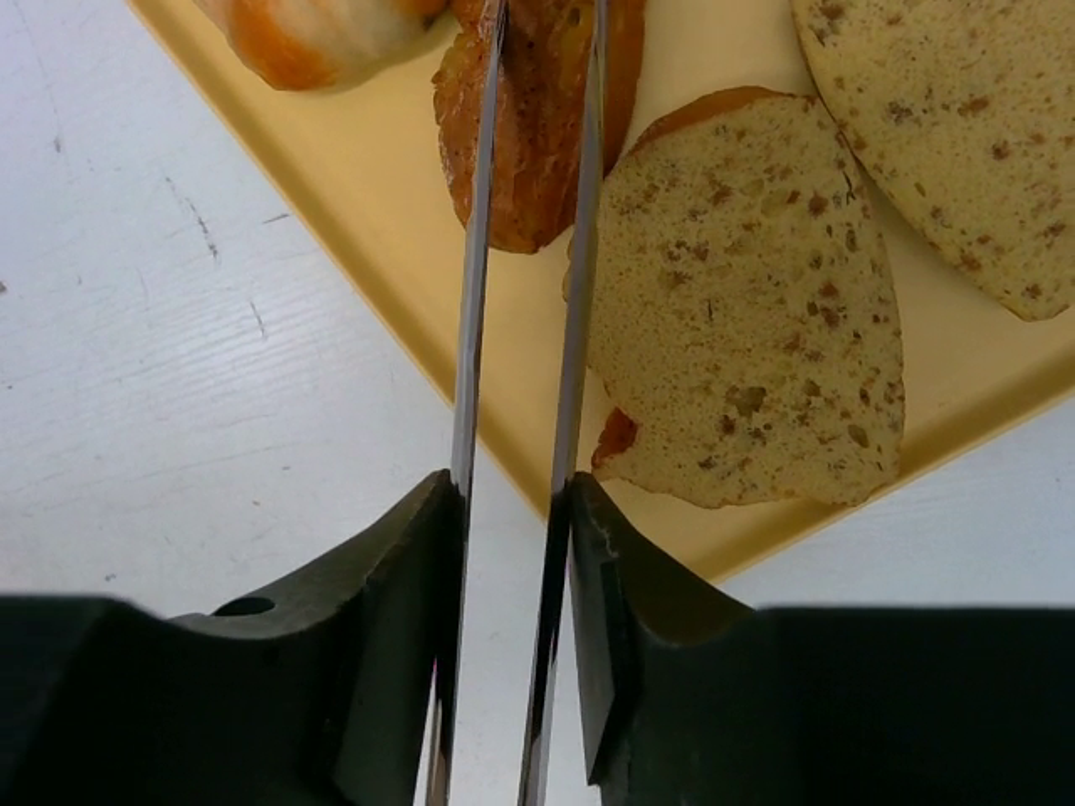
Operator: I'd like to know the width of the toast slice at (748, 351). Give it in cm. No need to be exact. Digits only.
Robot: 8
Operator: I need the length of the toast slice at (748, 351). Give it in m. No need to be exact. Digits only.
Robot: 0.11
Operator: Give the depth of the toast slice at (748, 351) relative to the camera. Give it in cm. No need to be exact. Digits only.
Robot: 18
